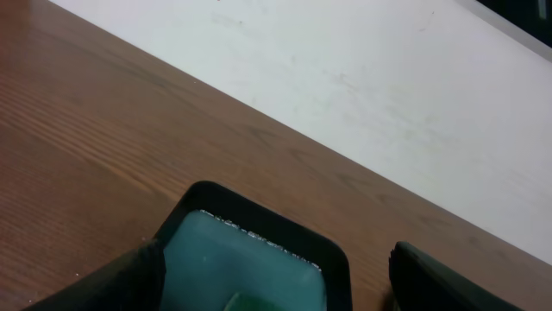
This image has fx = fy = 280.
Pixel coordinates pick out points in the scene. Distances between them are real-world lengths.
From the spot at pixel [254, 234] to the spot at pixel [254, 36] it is 382 mm.
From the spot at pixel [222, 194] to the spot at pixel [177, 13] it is 408 mm.
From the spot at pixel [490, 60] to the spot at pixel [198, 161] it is 549 mm.
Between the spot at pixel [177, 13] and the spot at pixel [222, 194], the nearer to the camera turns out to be the spot at pixel [222, 194].
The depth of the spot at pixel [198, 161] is 381 mm.
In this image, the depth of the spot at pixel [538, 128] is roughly 564 mm.
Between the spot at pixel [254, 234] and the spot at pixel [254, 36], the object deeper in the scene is the spot at pixel [254, 36].
